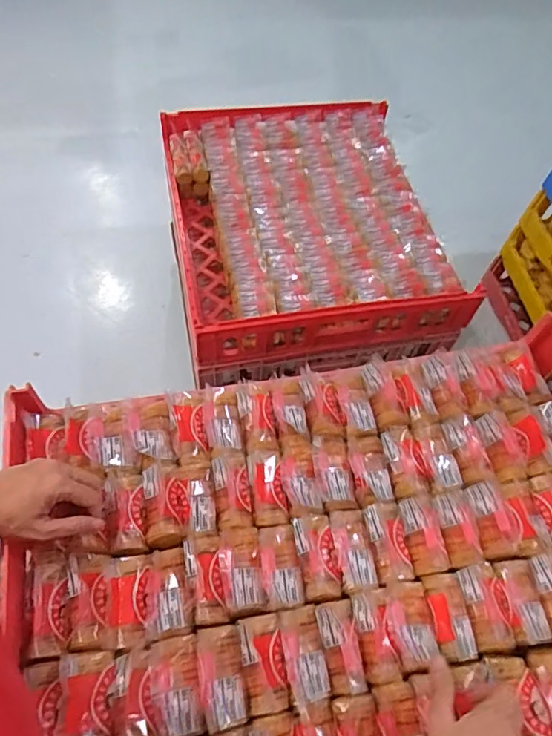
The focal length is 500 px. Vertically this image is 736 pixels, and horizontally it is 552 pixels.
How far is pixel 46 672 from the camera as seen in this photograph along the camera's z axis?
1.553 feet

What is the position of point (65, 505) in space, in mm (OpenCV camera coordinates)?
(-206, 135, 493)

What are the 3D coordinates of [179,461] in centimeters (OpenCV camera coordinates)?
(-11.4, 11.0, 59.4)

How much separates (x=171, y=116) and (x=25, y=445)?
3.850 ft

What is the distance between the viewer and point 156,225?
182.3cm

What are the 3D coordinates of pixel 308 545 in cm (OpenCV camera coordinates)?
(3.5, 19.5, 55.2)

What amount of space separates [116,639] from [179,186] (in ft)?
3.886

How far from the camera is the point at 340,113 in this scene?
1.511 m

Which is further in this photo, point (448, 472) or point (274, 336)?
point (274, 336)

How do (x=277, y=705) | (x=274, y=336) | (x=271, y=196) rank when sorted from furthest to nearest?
(x=271, y=196) > (x=274, y=336) > (x=277, y=705)

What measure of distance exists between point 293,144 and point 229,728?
1.370 meters

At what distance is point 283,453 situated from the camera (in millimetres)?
609

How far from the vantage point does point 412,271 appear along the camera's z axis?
46.78 inches

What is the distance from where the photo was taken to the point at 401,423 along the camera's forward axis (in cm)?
64.7

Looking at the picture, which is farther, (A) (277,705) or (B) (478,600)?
(B) (478,600)

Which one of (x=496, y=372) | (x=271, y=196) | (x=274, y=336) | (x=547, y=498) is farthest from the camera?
(x=271, y=196)

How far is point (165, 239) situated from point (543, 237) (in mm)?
1230

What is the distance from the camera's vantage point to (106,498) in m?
0.564

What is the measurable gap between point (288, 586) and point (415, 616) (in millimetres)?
141

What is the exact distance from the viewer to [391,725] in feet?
1.584

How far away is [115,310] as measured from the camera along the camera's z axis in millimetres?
1665

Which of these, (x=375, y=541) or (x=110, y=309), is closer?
(x=375, y=541)

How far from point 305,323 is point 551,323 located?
48.3cm
